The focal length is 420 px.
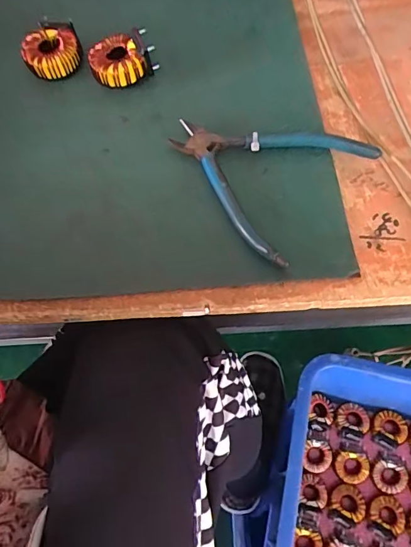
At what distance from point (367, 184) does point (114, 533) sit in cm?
30.8

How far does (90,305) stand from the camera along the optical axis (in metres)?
0.290

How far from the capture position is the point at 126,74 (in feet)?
1.158

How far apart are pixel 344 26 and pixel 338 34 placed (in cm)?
1.1

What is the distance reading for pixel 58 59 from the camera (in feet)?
1.159

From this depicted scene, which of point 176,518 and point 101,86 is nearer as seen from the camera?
point 176,518

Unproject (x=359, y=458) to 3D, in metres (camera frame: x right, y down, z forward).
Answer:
(0.215, 0.259, 0.593)

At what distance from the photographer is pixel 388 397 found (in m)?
0.589

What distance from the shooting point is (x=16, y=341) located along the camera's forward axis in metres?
0.846

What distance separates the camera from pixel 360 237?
0.304 meters

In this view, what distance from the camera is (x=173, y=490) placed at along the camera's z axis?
0.297 m

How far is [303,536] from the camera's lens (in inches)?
22.04

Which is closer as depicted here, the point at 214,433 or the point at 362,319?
the point at 214,433

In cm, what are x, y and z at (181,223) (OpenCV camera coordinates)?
(-1.9, -3.9, 32.5)

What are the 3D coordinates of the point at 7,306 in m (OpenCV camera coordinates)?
(-0.137, 0.023, 0.293)

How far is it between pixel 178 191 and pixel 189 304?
95 mm

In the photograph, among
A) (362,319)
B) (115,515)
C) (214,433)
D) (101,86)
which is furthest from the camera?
(362,319)

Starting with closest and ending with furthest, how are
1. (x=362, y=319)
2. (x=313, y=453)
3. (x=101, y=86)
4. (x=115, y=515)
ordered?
(x=115, y=515) < (x=101, y=86) < (x=313, y=453) < (x=362, y=319)

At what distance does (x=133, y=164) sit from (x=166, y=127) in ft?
0.138

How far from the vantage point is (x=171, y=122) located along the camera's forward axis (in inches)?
13.55

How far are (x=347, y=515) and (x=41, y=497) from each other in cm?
41.9

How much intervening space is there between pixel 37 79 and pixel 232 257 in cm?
24.2
